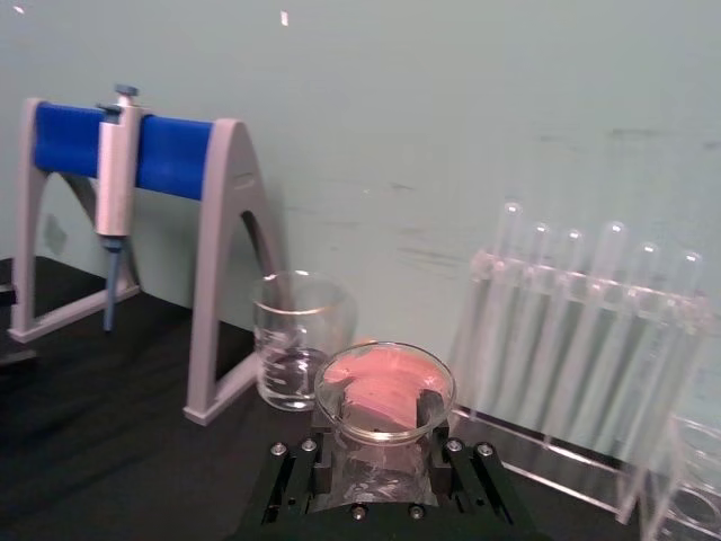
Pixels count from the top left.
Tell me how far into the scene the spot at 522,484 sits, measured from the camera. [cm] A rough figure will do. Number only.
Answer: 37
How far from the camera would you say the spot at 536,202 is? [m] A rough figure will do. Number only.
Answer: 0.36
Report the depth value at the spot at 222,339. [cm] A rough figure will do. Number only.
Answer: 55
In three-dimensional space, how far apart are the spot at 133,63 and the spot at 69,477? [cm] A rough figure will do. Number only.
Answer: 44
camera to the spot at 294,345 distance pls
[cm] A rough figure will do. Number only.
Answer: 41
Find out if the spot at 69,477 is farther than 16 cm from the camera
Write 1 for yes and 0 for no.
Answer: 1
